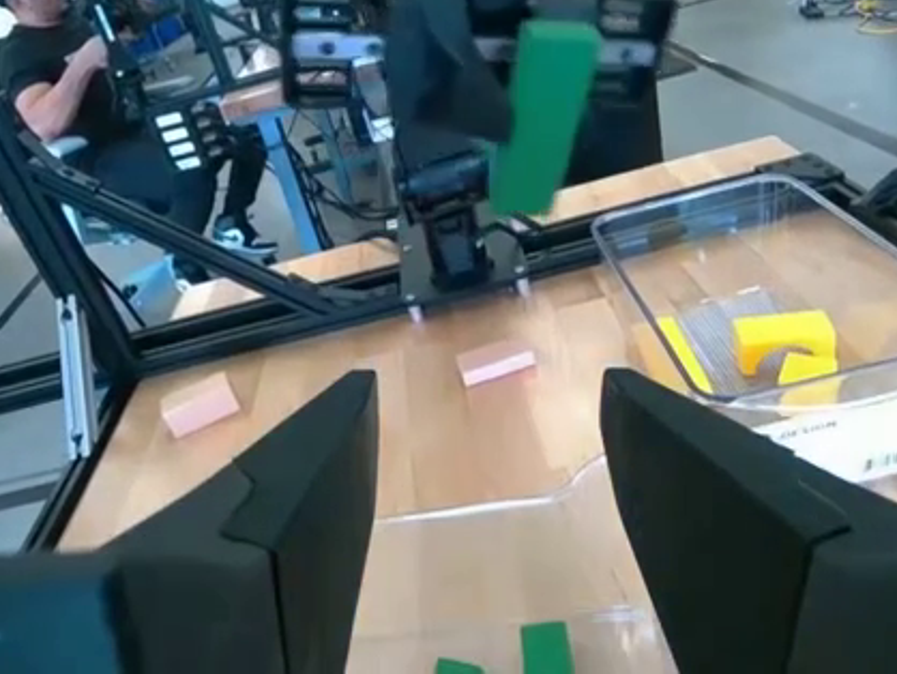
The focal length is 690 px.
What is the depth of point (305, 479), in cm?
6.8
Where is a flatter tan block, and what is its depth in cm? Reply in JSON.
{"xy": [202, 404], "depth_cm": 60.4}
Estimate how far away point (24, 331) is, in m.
2.81
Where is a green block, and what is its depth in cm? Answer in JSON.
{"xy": [559, 44], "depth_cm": 22.0}
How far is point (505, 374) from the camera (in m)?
0.57
